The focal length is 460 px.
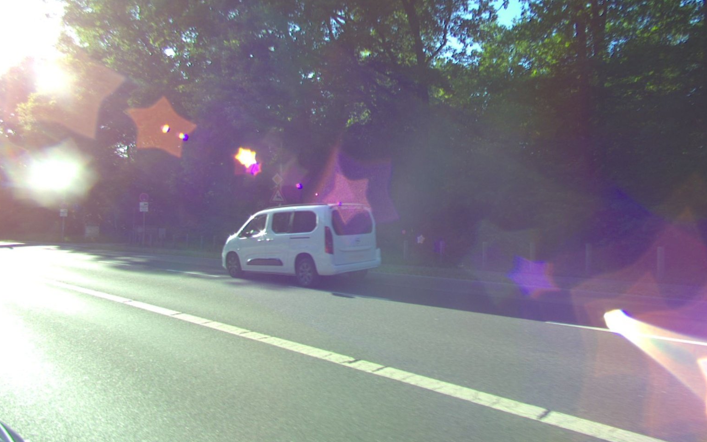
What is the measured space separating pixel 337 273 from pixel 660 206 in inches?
390

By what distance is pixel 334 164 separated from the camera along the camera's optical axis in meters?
36.0

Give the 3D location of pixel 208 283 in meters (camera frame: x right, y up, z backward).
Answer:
(-3.50, -1.49, -11.45)

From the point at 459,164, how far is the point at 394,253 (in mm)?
18287

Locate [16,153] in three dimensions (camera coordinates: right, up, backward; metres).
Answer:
(-37.98, 7.37, -54.29)

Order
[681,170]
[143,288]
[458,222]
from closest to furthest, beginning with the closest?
[143,288] < [681,170] < [458,222]

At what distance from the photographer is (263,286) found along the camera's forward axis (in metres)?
10.9

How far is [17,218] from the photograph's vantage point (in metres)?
58.5

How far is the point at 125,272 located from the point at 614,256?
15.2m

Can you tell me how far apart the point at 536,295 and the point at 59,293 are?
10.2 m

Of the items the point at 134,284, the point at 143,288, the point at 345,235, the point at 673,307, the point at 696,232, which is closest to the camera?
the point at 673,307

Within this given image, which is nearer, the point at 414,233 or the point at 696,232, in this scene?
the point at 414,233

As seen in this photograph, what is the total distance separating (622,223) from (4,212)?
71378 mm

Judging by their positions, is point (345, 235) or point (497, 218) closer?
point (345, 235)

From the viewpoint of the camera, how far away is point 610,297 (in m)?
7.92

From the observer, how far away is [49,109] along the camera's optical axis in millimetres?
33251

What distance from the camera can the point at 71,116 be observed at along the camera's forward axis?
99.6 ft

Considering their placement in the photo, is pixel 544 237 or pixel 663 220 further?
pixel 544 237

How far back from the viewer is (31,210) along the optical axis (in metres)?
60.6

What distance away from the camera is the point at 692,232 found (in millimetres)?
12945

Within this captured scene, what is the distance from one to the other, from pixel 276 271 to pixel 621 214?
475 inches

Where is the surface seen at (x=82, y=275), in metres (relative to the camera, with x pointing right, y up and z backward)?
(-8.16, -1.59, -14.45)

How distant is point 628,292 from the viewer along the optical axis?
8.50 m
